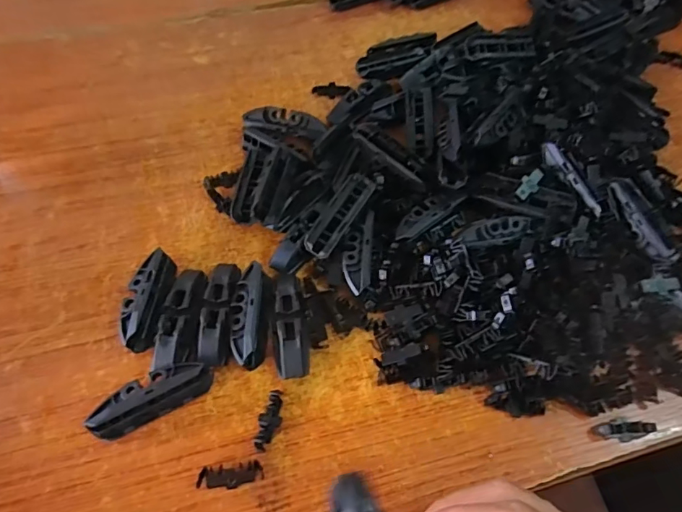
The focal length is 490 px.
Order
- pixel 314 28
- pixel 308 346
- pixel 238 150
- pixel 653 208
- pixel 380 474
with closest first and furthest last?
1. pixel 380 474
2. pixel 308 346
3. pixel 653 208
4. pixel 238 150
5. pixel 314 28

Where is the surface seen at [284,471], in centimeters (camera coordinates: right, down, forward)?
(-3.2, 12.3, 27.9)

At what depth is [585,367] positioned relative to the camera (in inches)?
12.08

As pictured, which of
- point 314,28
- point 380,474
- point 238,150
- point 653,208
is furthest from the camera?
point 314,28

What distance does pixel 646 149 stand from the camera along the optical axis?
1.242ft

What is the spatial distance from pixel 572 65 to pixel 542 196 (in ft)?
0.48

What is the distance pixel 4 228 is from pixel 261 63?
0.880ft

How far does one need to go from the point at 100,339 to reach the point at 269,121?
0.21 meters

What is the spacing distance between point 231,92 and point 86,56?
153 millimetres

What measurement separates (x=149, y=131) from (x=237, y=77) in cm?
10.1

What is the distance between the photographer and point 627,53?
482 millimetres

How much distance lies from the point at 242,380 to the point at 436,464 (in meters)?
0.13

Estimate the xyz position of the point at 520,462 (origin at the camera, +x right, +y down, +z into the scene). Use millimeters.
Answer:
(105, 120, 285)

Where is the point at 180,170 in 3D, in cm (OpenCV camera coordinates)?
(-13.2, -7.0, 40.1)

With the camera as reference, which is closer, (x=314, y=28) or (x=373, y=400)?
(x=373, y=400)

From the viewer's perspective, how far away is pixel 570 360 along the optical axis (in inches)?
12.24

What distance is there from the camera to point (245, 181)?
1.225 ft

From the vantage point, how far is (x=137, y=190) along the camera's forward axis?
388 mm

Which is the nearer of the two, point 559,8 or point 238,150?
point 238,150

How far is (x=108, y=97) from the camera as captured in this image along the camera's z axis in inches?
17.63

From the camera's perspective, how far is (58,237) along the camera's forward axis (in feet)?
1.19

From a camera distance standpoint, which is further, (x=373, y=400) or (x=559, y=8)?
(x=559, y=8)

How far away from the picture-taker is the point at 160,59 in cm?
47.8
